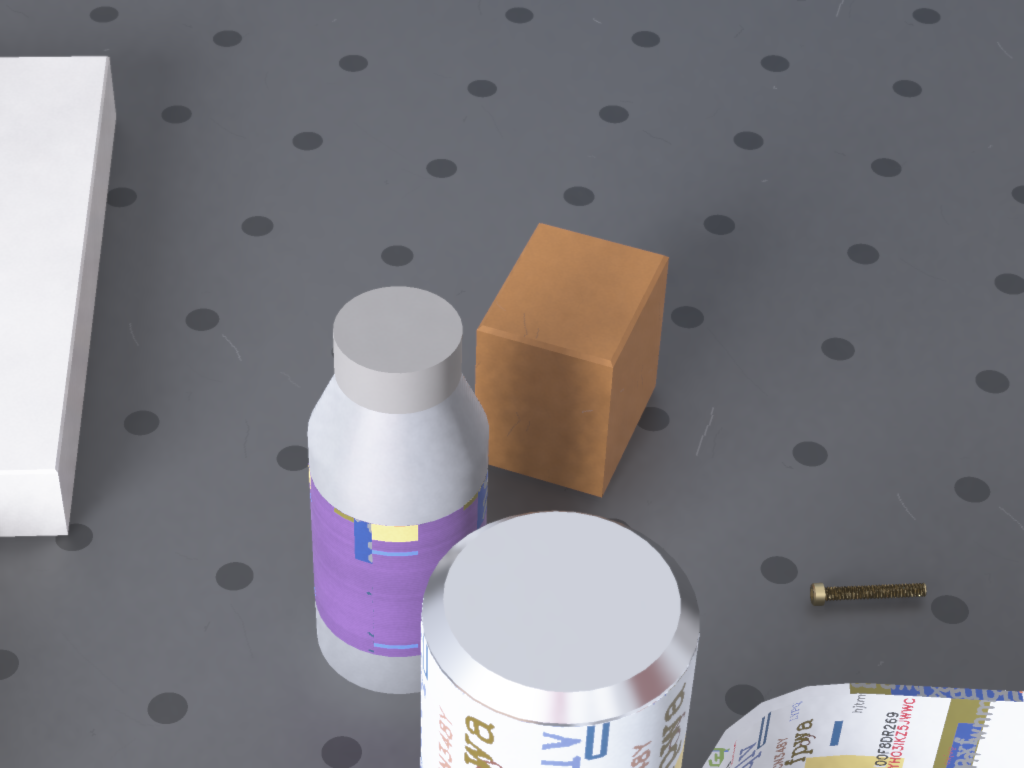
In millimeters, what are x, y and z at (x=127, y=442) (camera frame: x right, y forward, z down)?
(-110, 630, 17)

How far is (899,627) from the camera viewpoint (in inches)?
23.18

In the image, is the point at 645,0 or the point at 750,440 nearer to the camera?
the point at 750,440

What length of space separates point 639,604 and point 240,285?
11.64 inches

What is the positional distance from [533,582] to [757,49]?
0.404m

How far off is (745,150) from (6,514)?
11.13 inches

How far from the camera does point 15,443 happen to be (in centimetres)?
59.2

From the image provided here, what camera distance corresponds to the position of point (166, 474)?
0.621 meters

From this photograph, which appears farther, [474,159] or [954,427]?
[474,159]

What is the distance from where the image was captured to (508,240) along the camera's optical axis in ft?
2.298

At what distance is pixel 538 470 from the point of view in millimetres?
621

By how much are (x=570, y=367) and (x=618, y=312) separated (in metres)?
0.022

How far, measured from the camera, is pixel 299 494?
617 mm

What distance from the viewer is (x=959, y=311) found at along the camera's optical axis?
2.239 feet

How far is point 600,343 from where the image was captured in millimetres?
589

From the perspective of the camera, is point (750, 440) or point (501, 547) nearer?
point (501, 547)

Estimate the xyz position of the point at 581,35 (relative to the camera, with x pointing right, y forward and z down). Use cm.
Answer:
(2.5, 78.4, -12.4)
